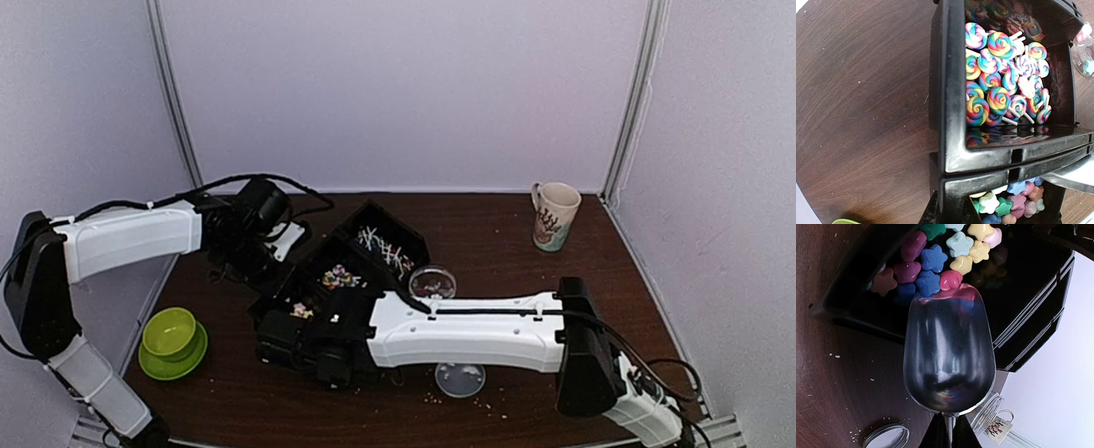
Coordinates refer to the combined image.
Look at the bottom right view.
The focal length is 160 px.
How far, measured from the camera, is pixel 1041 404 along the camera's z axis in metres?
0.572

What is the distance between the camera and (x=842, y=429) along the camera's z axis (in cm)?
14.0

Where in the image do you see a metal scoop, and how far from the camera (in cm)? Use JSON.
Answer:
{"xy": [947, 350], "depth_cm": 10.4}

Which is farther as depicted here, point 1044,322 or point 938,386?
point 1044,322

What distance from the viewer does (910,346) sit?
0.330 feet

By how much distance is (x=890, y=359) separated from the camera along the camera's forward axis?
16.6 centimetres

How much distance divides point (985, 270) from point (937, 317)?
0.072 meters

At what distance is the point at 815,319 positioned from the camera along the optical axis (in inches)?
3.70

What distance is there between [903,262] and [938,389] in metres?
0.091

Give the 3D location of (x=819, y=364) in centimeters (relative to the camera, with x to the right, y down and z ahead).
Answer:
(-11.3, 2.6, 10.6)

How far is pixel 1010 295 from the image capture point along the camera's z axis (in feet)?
0.407

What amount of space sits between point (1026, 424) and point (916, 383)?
0.809 metres

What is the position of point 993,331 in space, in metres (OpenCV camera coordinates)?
(0.038, -0.003, 0.127)

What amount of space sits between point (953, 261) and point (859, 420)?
21.1cm

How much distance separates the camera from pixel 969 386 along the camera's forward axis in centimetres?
9.2

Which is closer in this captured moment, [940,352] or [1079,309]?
[940,352]

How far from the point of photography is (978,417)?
0.205 meters

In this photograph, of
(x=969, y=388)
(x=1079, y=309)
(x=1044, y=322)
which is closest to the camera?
(x=969, y=388)
